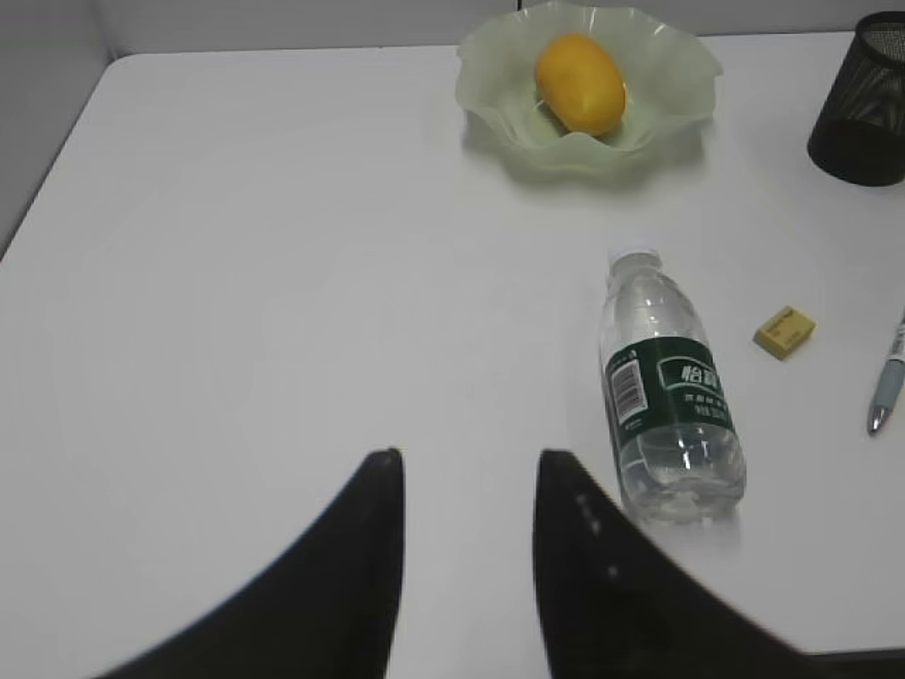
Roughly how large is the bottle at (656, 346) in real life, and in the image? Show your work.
True span ≈ 16.5 cm
Edges: (637, 247), (691, 519)
Span in pixels = √((691 − 637)² + (519 − 247)²) = 277 px
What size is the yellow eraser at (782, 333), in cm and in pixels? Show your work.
True span ≈ 3.5 cm
Edges: (765, 349), (804, 314)
Span in pixels = √((804 − 765)² + (349 − 314)²) = 52 px
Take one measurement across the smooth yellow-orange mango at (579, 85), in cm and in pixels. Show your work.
True span ≈ 6.2 cm
Edges: (551, 110), (612, 59)
Span in pixels = √((612 − 551)² + (110 − 59)²) = 80 px
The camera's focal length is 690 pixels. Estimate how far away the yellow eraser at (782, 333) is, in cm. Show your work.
Distance = focal length × true span ÷ span in pixels = 690 × 3.5 ÷ 52 = 46.4 cm
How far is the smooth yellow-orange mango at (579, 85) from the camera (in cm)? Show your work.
Distance = focal length × true span ÷ span in pixels = 690 × 6.2 ÷ 80 = 53.5 cm
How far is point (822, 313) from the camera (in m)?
0.460
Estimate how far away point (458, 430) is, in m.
0.404
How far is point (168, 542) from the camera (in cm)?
36.3
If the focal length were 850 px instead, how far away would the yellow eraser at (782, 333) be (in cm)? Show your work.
Distance = focal length × true span ÷ span in pixels = 850 × 3.5 ÷ 52 = 57.2 cm
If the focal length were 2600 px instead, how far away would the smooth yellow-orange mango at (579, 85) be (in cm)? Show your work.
Distance = focal length × true span ÷ span in pixels = 2600 × 6.2 ÷ 80 = 201.5 cm
